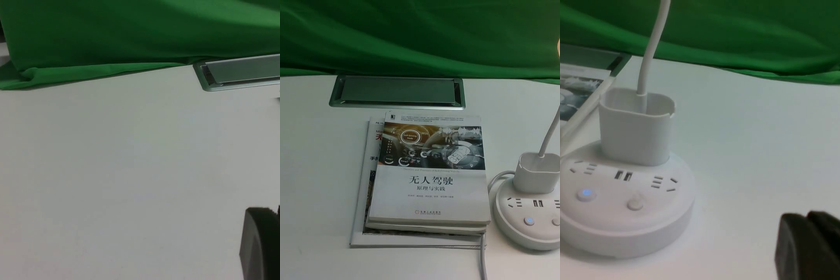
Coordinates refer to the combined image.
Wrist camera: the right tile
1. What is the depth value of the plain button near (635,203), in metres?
0.291 metres
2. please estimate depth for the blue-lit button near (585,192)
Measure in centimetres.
29.1 centimetres
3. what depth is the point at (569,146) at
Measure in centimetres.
38.2 centimetres
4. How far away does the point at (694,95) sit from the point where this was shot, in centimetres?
52.7 centimetres
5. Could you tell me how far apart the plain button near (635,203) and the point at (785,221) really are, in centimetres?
19.4 centimetres
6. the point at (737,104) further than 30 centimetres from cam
yes
